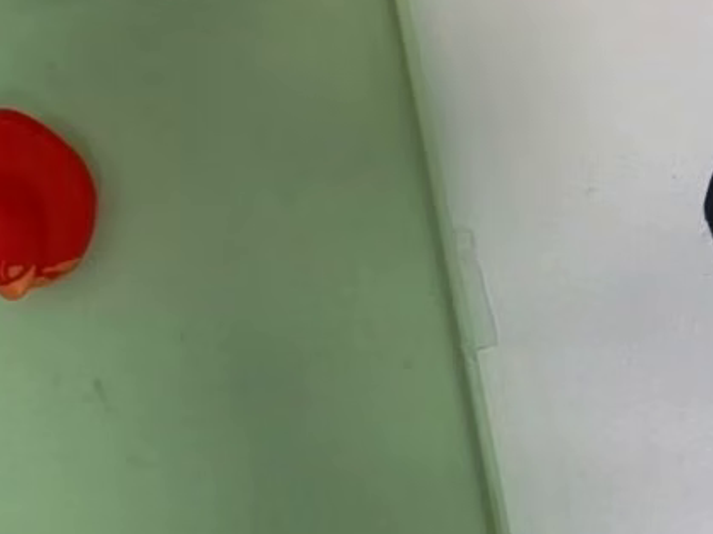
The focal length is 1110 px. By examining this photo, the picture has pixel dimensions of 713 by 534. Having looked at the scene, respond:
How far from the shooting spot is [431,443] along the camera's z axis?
0.297 metres

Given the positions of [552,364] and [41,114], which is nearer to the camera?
[552,364]

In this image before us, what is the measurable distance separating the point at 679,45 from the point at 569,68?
0.026 meters

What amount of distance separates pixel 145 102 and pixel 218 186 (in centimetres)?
3.3

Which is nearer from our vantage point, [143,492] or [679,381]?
[679,381]

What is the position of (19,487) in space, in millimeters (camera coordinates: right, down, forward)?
(-102, 67, 325)

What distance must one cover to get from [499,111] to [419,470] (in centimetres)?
9.6

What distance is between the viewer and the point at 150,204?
31.2 centimetres

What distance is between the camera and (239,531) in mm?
310

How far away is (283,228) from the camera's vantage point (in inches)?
11.97

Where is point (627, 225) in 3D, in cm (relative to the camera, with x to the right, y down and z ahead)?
(6.5, -1.1, 28.6)

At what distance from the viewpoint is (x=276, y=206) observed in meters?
0.304

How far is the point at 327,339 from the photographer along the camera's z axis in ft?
0.993

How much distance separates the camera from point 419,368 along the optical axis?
0.975ft

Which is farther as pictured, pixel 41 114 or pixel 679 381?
pixel 41 114

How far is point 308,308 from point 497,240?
53 mm

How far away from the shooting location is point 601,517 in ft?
0.951

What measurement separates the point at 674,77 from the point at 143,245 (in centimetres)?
14.7

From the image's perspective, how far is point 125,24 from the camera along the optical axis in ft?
1.025

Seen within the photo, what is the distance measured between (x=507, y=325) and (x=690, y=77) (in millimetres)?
75

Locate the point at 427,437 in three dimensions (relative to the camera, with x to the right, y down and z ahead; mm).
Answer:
(17, 45, 297)
